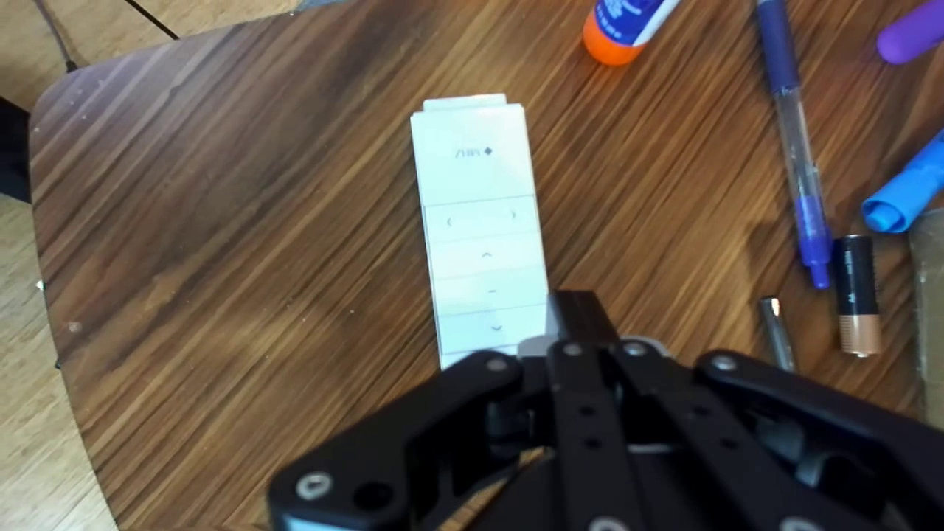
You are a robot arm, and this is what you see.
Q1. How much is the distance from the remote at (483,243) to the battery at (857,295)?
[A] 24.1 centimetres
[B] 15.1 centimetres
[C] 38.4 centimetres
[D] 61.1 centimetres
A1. [B] 15.1 centimetres

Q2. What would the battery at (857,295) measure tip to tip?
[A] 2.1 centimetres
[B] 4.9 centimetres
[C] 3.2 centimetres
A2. [B] 4.9 centimetres

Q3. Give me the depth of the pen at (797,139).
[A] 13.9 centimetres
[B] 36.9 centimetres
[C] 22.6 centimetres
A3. [C] 22.6 centimetres

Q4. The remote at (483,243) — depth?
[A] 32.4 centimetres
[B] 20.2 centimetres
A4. [B] 20.2 centimetres

